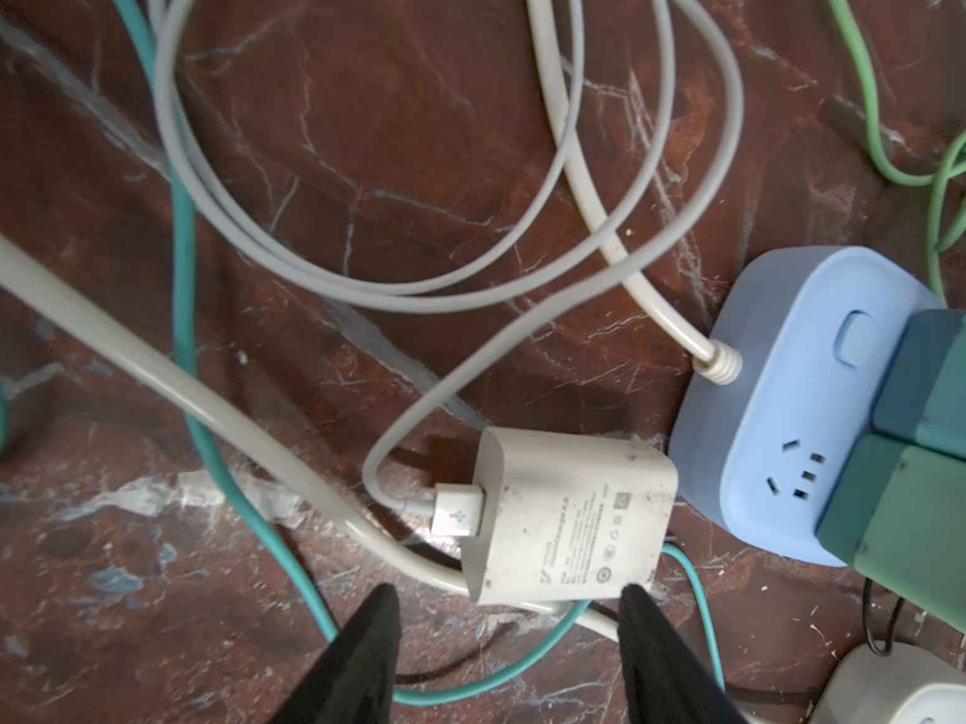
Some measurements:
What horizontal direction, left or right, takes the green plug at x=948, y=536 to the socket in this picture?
left
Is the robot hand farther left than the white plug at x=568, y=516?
yep
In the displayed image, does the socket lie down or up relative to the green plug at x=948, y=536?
up
